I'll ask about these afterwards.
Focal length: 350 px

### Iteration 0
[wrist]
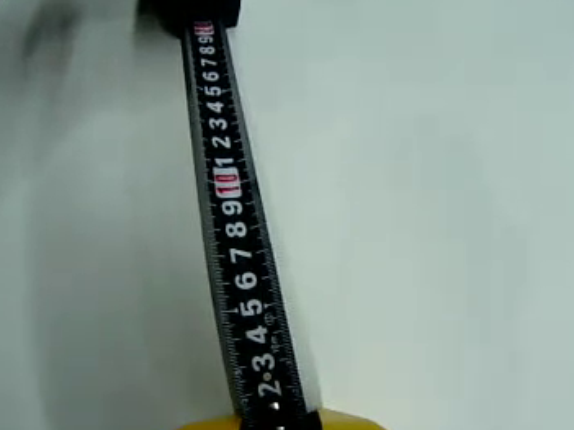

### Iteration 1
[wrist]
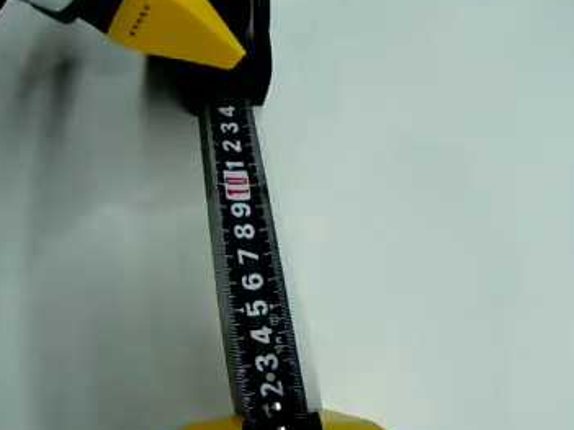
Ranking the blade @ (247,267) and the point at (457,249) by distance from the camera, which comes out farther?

The point at (457,249).

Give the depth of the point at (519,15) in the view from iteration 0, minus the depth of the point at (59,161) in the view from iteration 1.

6.9cm.

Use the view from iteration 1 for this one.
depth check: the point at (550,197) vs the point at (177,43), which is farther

The point at (550,197).

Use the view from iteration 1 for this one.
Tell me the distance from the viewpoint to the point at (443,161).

16.5cm.

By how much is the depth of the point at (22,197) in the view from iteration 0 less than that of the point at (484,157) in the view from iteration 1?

2.7cm.

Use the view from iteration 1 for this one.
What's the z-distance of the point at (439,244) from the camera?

14.8cm.

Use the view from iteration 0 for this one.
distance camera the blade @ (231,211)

12.1cm.

